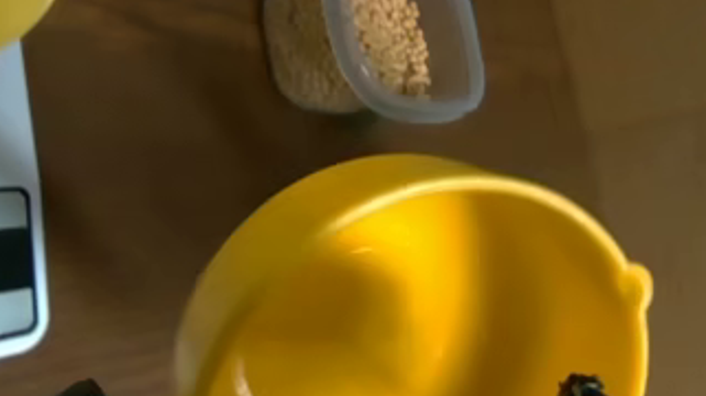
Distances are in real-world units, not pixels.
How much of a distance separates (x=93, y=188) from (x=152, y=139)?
4.3 centimetres

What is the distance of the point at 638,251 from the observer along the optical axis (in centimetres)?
83.1

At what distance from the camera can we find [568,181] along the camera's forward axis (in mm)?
802

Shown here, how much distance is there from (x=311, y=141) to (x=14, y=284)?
0.222m

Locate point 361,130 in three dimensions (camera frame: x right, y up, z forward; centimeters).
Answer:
(0.6, 4.7, 50.0)

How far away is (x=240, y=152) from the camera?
399 mm

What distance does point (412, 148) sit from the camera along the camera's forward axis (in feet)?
1.811

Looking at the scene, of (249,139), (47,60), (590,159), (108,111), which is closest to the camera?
(47,60)

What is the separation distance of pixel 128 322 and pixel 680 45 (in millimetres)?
698

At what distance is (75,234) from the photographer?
308 mm

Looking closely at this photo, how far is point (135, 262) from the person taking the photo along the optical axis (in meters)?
0.329

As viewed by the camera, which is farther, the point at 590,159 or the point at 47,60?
the point at 590,159

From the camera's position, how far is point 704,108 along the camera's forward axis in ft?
2.559

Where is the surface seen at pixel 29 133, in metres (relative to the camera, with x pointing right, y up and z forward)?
(-0.126, 0.025, 0.275)

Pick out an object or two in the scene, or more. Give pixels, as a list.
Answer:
- beans [381,9]

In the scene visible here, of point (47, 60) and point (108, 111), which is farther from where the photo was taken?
point (108, 111)

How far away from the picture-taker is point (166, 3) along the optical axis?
0.373m

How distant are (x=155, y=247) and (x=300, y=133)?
0.449 feet
